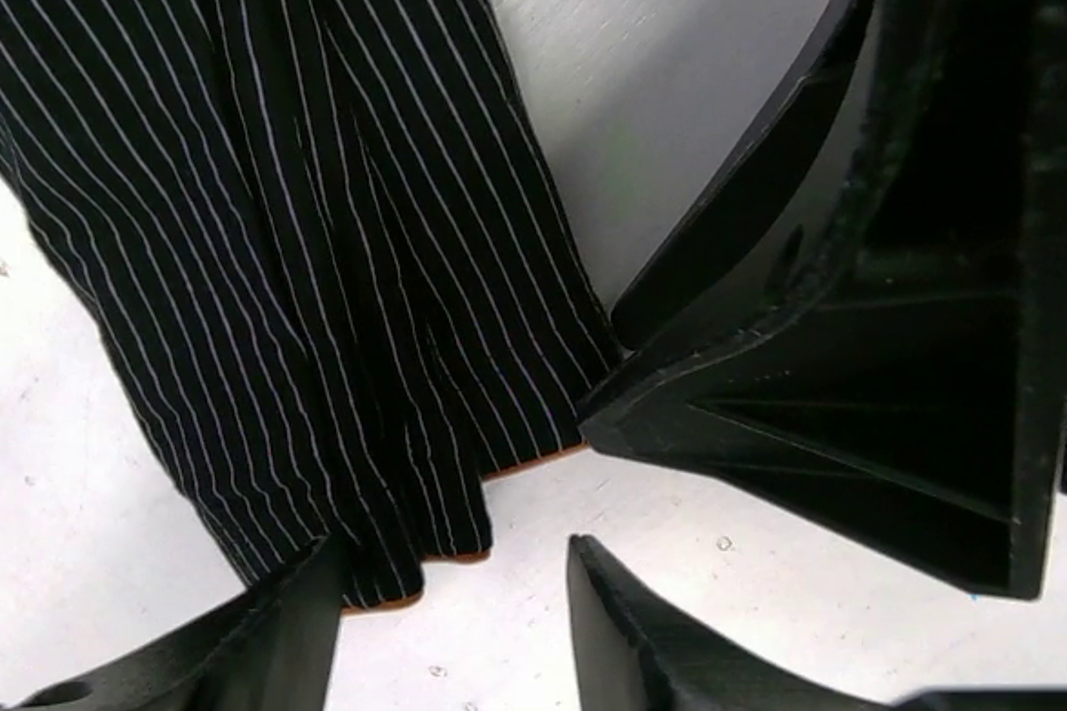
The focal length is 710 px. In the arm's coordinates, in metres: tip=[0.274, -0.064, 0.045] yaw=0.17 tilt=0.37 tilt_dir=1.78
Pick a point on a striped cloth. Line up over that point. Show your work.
Striped cloth: pixel (286, 184)
Spot straight below the gripper: (460, 513)
Offset right in the picture ≈ -0.031 m
Offset up in the picture ≈ 0.070 m
Picture right, in the arm's axes = (cos(yaw), sin(yaw)) = (cos(0.17), sin(0.17)) = (0.986, 0.169)
Picture up, in the arm's axes = (-sin(yaw), cos(yaw)) = (-0.169, 0.986)
Move = offset right · picture right + offset up · picture up = -0.031 · (0.986, 0.169) + 0.070 · (-0.169, 0.986) = (-0.042, 0.064) m
New position = tip + move = (0.274, -0.064) + (-0.042, 0.064) = (0.232, 0.000) m
Length of the move = √((-0.042)² + 0.064²) = 0.077 m
Lined up already (within 0.02 m)? 0.077 ≥ 0.02, so no
